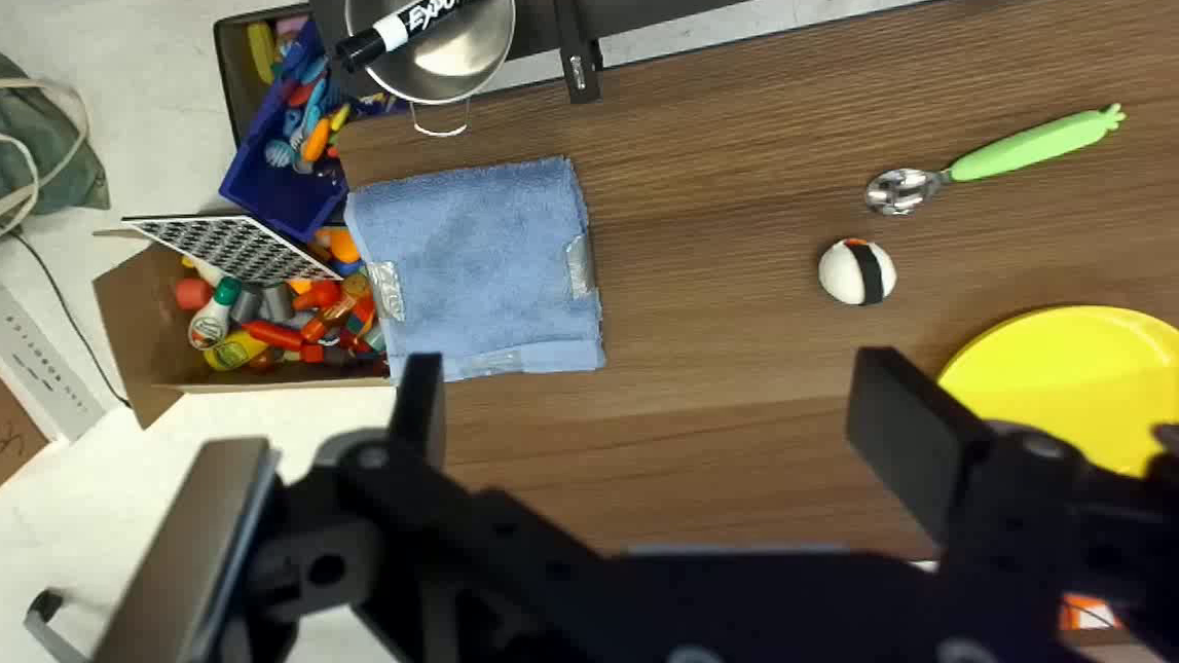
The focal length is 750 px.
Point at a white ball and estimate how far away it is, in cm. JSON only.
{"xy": [851, 273], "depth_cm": 52.3}
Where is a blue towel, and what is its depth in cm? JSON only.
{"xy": [480, 271], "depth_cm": 57.1}
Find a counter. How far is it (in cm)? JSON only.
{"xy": [715, 159], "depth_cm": 52.6}
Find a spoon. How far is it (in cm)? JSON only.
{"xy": [995, 157], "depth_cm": 48.9}
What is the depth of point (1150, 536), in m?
0.111
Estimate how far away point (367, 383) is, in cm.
137.4
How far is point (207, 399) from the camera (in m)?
1.721
